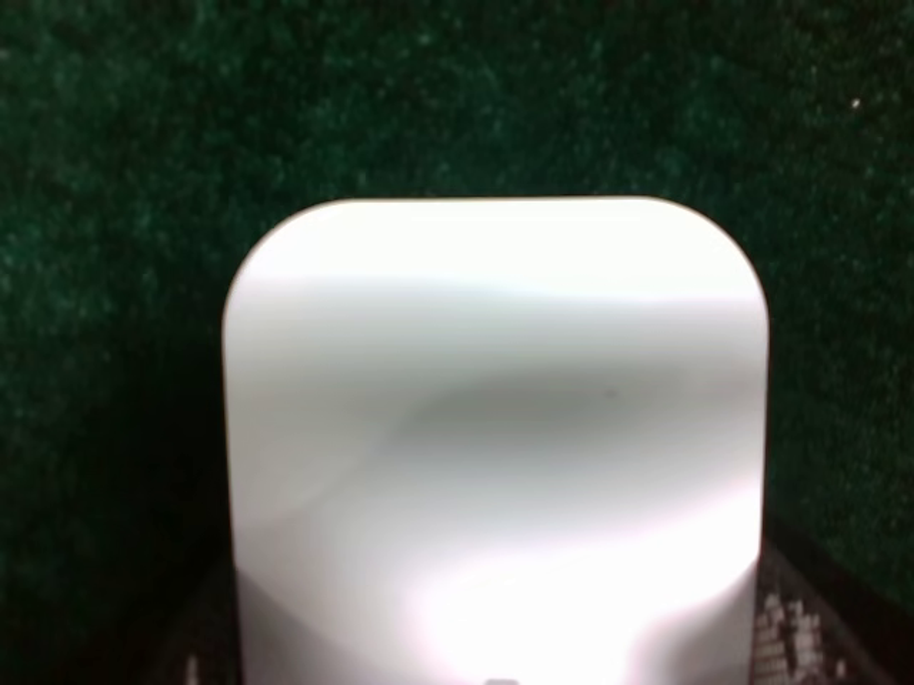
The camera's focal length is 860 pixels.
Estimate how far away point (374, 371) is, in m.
0.091
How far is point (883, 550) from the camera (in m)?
0.127
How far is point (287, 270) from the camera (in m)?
0.090
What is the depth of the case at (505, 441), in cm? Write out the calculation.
Real size ≈ 5.8 cm
Edges: (227, 441), (764, 441)
Size in the image = 764 - 227 = 537 px
Distance = focal length * real size / size in the image = 860 * 5.8 / 537 = 9.3 cm
